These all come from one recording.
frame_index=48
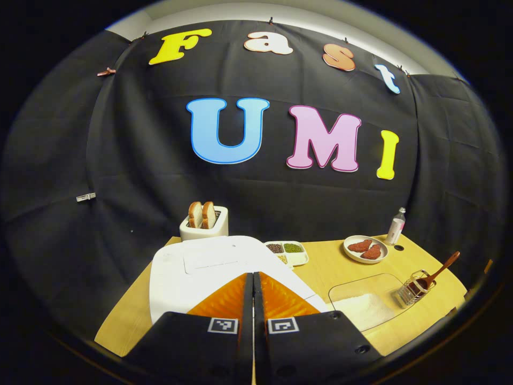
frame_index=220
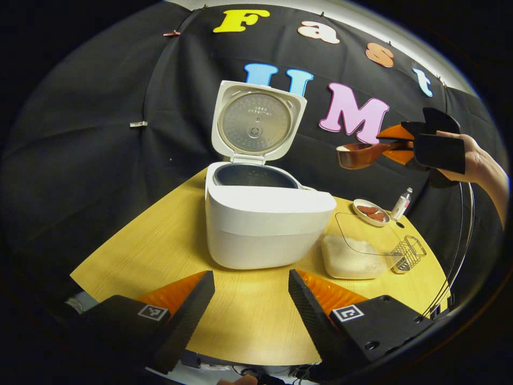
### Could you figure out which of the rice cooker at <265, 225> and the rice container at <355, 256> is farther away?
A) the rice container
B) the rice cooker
A

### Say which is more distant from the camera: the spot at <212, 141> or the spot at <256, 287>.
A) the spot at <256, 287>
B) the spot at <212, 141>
B

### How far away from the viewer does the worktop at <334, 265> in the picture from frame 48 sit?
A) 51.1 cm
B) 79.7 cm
A

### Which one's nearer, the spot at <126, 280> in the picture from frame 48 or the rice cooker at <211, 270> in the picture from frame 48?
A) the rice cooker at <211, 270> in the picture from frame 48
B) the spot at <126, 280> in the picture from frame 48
A

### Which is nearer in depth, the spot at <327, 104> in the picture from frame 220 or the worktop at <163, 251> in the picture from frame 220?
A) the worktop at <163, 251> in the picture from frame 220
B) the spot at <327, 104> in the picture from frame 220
A

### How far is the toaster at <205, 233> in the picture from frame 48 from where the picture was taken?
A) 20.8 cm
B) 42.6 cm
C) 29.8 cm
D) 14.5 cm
B

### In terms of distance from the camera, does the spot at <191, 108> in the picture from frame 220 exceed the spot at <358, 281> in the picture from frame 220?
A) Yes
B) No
A

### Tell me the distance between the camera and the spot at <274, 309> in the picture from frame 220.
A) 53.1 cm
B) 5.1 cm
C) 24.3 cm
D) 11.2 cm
C

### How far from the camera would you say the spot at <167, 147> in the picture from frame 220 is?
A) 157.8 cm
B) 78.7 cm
B

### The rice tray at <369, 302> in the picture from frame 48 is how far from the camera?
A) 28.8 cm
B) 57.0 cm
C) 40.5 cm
A

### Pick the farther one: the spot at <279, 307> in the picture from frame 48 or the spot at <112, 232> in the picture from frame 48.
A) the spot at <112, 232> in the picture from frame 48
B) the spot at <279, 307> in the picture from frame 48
A

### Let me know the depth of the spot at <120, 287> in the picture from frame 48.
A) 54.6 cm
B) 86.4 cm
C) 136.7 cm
A

